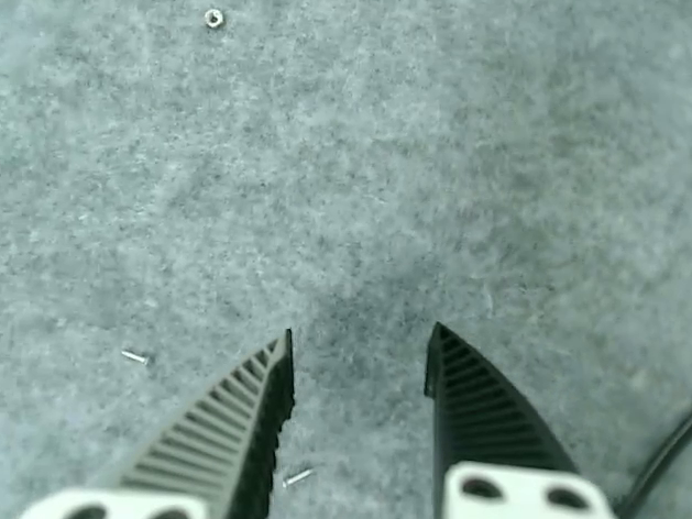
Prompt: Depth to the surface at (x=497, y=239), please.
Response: 159 millimetres from the camera.

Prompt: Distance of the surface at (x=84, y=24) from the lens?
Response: It's roughly 157 millimetres from the lens.

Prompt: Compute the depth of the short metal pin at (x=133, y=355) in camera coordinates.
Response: Somewhere near 151 millimetres.

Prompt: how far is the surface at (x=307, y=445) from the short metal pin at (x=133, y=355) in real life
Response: Roughly 59 millimetres in a straight line.

